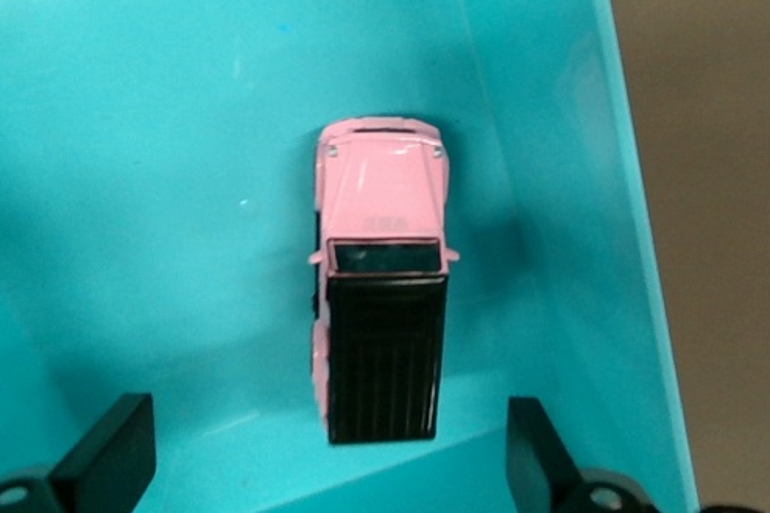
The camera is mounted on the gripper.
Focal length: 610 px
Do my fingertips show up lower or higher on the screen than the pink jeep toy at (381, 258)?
Lower
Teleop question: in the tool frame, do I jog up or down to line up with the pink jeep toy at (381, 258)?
Up
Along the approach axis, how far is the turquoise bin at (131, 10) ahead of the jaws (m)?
0.075 metres
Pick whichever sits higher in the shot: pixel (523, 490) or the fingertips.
The fingertips
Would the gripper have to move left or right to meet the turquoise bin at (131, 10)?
Left
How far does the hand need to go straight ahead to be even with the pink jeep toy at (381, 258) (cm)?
6.3 centimetres
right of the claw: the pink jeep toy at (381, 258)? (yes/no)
Yes
